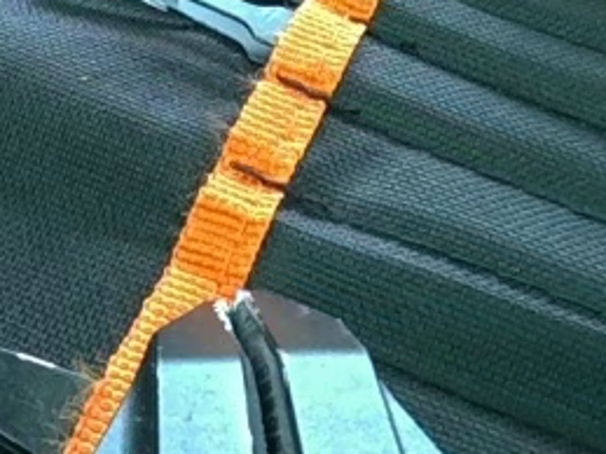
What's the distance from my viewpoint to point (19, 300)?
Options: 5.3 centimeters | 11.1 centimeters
11.1 centimeters
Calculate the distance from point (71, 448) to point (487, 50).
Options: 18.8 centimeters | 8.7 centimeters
8.7 centimeters
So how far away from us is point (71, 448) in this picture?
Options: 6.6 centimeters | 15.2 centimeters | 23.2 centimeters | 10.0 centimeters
10.0 centimeters
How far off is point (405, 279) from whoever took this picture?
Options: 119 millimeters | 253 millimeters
119 millimeters
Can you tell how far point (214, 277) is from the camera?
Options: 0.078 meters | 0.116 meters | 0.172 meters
0.116 meters
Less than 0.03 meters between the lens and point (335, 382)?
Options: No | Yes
No
